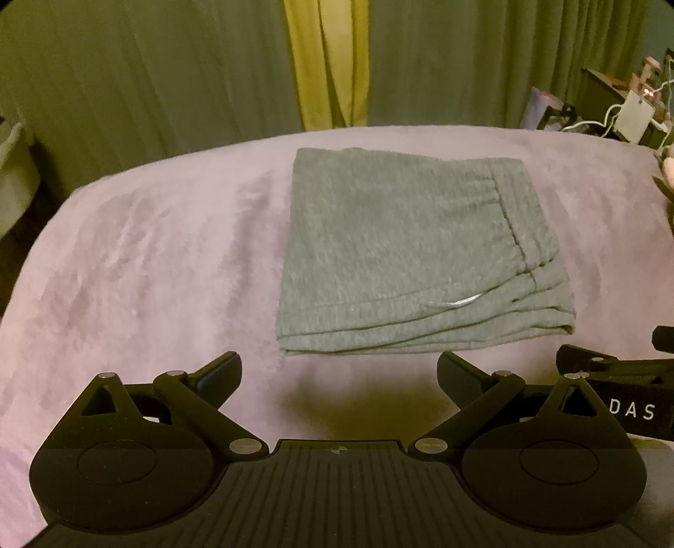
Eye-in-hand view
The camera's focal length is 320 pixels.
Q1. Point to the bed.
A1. (x=159, y=270)

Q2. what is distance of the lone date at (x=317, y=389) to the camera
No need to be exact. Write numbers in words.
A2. Not visible

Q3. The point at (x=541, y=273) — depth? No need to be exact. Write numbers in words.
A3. Twelve inches

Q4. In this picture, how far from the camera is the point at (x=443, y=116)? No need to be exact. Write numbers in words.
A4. Forty-five inches

